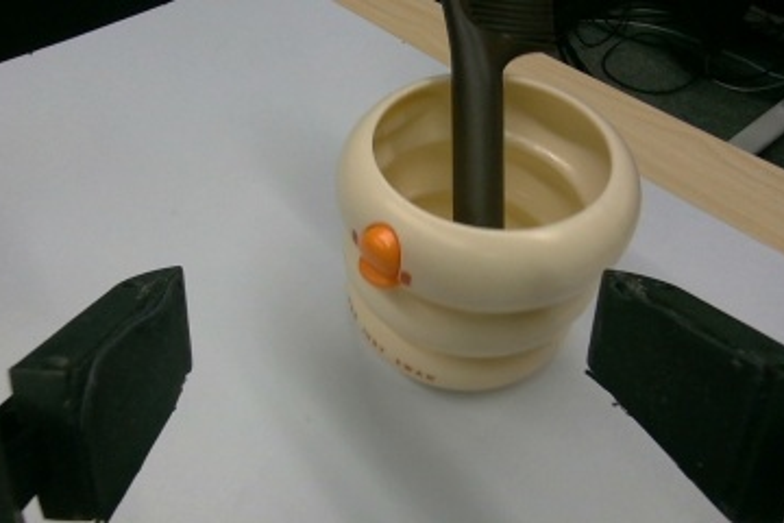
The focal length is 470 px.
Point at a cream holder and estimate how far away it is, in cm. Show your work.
Pixel: (471, 295)
Opposite edges: (349, 233), (632, 233)
Apparent size = 632 − 349 = 283 px
True size ≈ 8.7 cm
Depth = focal length × true size ÷ apparent size = 470 × 8.7 ÷ 283 = 14.4 cm
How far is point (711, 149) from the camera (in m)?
0.319
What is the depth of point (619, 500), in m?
0.179
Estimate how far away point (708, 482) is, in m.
0.073
